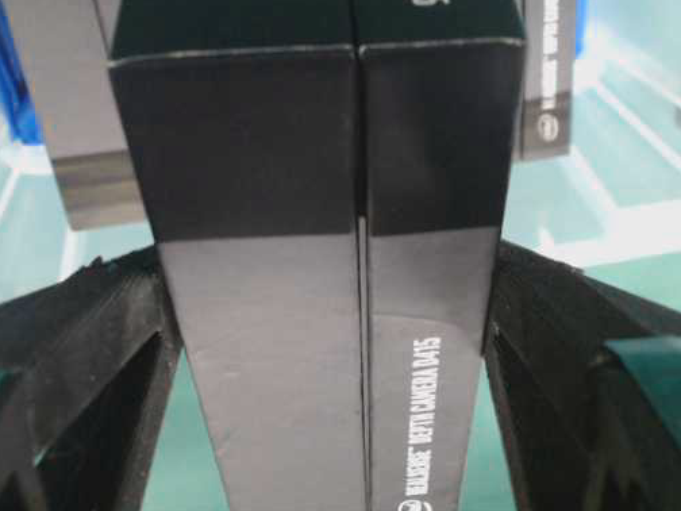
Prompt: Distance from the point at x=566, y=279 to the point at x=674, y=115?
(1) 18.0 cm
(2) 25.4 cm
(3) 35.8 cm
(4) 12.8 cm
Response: 2

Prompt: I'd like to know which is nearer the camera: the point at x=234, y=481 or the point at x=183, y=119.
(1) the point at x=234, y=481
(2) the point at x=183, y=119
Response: 2

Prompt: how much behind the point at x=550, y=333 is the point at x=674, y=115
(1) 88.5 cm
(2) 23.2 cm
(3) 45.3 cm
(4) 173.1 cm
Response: 2

